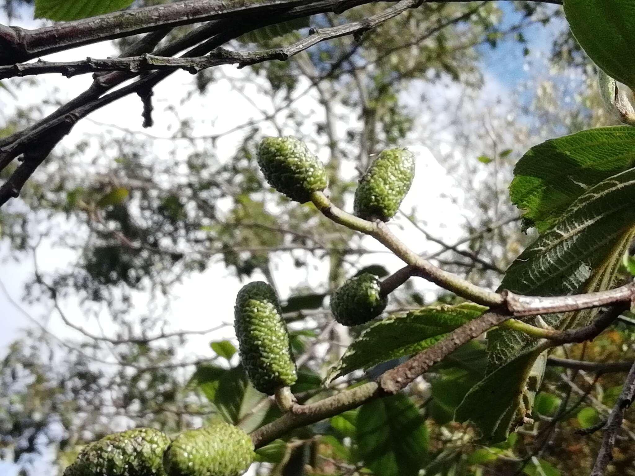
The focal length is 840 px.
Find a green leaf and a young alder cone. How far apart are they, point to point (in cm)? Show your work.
Green leaf: at (402, 336), depth ≈ 16.3 cm
Young alder cone: at (263, 338), depth ≈ 15.5 cm
Gap in the image plane ≈ 2.7 cm
Depth gap = 16.3 - 15.5 = 0.8 cm
Straight-line distance = √(gap in the image plane² + depth gap²) = √(2.7² + 0.8²) = 2.8 cm
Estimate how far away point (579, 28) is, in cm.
16.7
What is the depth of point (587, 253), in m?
0.178
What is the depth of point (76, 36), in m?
0.149
